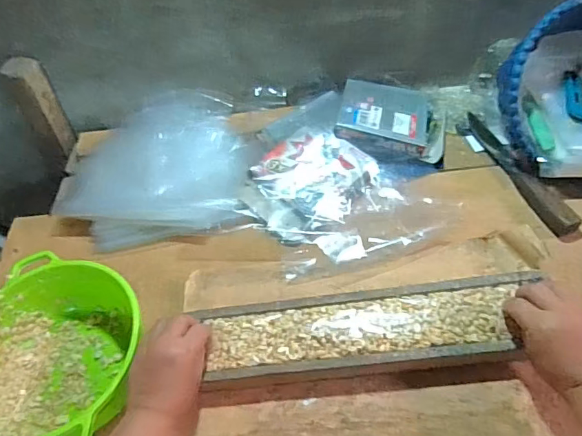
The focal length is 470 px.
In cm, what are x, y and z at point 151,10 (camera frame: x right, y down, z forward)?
(-20.3, -30.2, 68.0)

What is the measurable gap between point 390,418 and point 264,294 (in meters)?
0.212

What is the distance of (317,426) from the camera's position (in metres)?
0.513

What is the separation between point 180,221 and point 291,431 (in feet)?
1.110

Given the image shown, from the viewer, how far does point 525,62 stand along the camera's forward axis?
707 millimetres

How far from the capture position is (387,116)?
72.6cm

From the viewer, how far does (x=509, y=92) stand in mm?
728

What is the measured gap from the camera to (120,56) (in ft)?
2.484

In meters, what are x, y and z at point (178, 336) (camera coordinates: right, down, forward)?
(-0.117, 0.123, 0.485)

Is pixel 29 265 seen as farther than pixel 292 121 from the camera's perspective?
No

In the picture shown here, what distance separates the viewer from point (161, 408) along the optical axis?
1.473 ft

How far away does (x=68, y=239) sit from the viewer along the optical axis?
71.7cm

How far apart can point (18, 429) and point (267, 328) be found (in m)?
0.307

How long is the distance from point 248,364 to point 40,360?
11.23 inches

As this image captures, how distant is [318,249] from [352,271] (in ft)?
0.187

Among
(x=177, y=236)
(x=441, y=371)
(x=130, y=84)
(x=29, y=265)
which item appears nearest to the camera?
(x=441, y=371)

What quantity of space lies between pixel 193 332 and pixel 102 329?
195mm

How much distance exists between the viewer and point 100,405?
0.480 meters

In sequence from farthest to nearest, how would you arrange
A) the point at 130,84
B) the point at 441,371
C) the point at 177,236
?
the point at 130,84, the point at 177,236, the point at 441,371

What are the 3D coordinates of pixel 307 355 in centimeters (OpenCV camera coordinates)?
(1.8, 15.4, 52.4)

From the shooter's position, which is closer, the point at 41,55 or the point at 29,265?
the point at 29,265

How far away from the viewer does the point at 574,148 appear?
27.74 inches

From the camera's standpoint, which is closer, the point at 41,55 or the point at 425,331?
the point at 425,331
